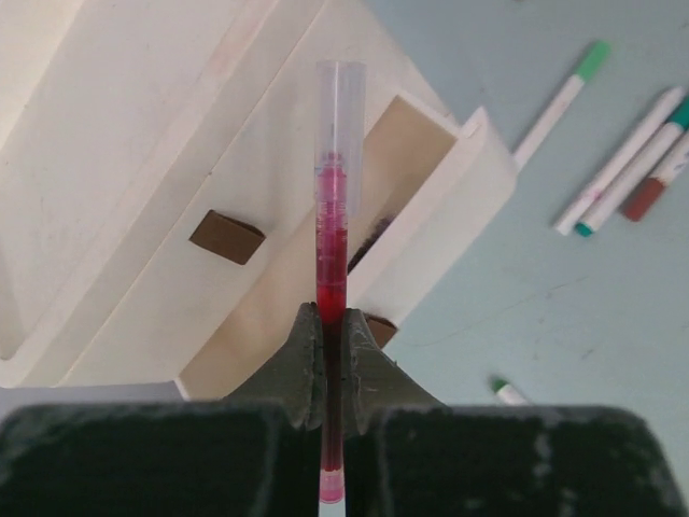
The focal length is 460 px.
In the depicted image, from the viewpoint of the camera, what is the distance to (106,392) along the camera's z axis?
19.06 inches

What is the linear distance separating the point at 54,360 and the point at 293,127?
17.1 cm

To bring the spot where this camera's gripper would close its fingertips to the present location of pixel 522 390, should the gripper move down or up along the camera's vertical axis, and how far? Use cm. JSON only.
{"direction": "down", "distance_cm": 7.8}

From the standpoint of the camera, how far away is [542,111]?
1.207ft

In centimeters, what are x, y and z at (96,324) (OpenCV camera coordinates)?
(-12.8, 3.4, 23.6)

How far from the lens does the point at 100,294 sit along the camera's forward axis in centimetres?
22.4

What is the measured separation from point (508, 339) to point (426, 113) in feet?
0.623

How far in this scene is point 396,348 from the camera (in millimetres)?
397

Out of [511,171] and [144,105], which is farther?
[511,171]

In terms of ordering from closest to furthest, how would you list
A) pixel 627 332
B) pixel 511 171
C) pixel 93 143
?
pixel 93 143 < pixel 511 171 < pixel 627 332

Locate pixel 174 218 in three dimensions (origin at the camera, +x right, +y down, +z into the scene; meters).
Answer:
(-0.081, -0.019, 0.221)

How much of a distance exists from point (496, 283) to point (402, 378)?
11.60 inches

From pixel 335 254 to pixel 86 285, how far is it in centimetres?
14.6

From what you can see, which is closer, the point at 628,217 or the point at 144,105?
the point at 144,105

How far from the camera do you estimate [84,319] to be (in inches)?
9.00

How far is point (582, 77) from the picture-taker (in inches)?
13.74

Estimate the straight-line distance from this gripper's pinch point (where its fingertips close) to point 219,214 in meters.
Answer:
0.112

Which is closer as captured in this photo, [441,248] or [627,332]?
[441,248]

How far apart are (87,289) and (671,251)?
13.84 inches

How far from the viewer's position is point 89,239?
238 millimetres

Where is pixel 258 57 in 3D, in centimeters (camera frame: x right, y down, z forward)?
(-3.6, -8.4, 19.3)

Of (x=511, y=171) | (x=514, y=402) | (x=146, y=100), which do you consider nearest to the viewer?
(x=146, y=100)

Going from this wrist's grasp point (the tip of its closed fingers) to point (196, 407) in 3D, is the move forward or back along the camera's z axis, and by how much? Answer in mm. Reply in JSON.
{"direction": "back", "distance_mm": 115}

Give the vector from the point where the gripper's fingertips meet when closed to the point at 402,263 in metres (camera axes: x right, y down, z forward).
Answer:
(0.034, -0.016, 0.107)

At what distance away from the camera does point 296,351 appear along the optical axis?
103 millimetres

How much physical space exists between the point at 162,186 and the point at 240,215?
4.7 centimetres

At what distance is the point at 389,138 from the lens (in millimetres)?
315
